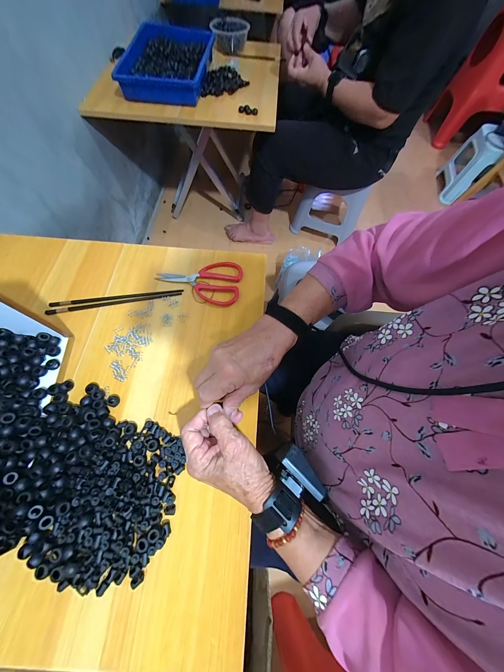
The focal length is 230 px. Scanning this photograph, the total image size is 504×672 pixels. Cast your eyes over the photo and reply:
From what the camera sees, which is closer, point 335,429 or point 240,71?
point 335,429

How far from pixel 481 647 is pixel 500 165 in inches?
68.83

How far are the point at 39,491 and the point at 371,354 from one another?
18.10 inches

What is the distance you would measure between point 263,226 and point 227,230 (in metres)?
0.190

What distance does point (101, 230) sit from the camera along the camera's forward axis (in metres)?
0.873

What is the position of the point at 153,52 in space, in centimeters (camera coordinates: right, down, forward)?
(-33.1, -95.1, 76.4)

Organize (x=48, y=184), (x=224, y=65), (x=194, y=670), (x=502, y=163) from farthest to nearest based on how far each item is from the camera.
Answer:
(x=502, y=163) → (x=224, y=65) → (x=48, y=184) → (x=194, y=670)

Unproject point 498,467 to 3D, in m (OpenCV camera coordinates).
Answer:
(0.167, 0.089, 0.154)

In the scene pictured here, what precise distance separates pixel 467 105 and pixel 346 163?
1.358 m

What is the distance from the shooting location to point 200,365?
381 mm

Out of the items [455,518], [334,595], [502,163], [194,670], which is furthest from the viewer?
[502,163]

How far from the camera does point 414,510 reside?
19.6cm

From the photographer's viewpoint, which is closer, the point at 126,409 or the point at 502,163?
the point at 126,409

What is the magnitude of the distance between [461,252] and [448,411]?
0.493ft

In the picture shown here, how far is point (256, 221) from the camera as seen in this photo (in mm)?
1098

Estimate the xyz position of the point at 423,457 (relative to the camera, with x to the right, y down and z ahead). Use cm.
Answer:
(15.5, 11.0, 20.6)

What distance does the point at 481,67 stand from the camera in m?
1.343

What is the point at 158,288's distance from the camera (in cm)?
44.3

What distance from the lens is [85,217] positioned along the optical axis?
0.782 metres

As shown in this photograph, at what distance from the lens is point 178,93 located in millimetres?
680

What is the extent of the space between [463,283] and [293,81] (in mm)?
940

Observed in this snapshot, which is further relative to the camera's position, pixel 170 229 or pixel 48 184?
pixel 170 229

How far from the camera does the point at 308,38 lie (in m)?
0.697
